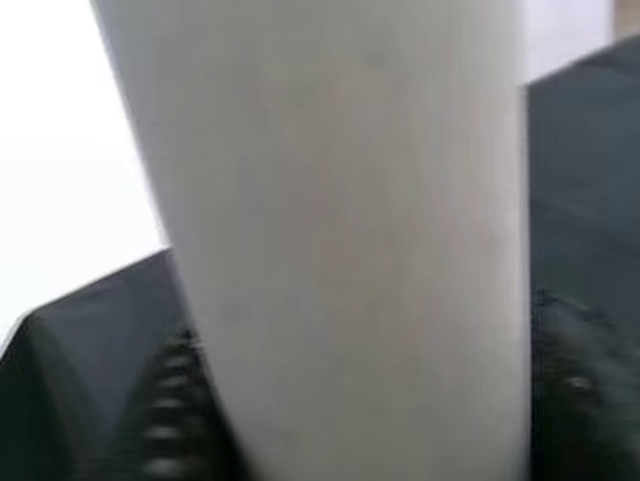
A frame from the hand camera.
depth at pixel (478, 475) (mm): 67
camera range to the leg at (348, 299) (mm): 57
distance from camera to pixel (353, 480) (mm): 66
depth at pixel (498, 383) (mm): 64
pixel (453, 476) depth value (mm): 66
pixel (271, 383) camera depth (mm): 63
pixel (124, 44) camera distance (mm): 57
